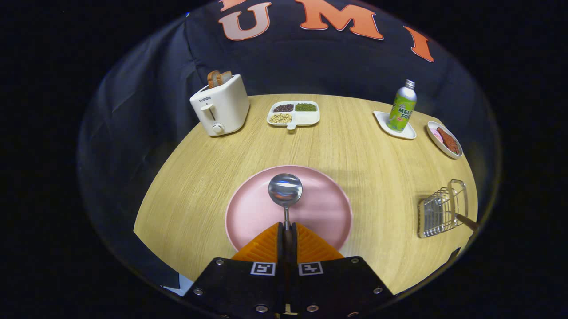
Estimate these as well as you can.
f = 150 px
Input: Which of the bench located at x=355, y=150 or the pink plate located at x=249, y=212 is the shorter distance from the camera?
Output: Looking at the bench located at x=355, y=150 and the pink plate located at x=249, y=212, the camera sits closer to the pink plate.
Input: Compared with pixel x=182, y=236, is pixel x=177, y=122 closer to the camera?
Output: No.
Input: Looking at this photo, would you say pixel x=281, y=122 is nearer to the camera than pixel x=386, y=94?
Output: Yes.
Input: At what distance from the camera does pixel x=324, y=163 appear?
Output: Judging by eye, pixel x=324, y=163 is 11.8 inches from the camera.
Input: Along the viewing direction, how far away is pixel x=286, y=162?
Output: The distance from the camera to pixel x=286, y=162 is 12.4 inches.
Input: So how far away from us is pixel x=251, y=159 in this picture?
Output: From the viewpoint of this photo, pixel x=251, y=159 is 13.0 inches away.
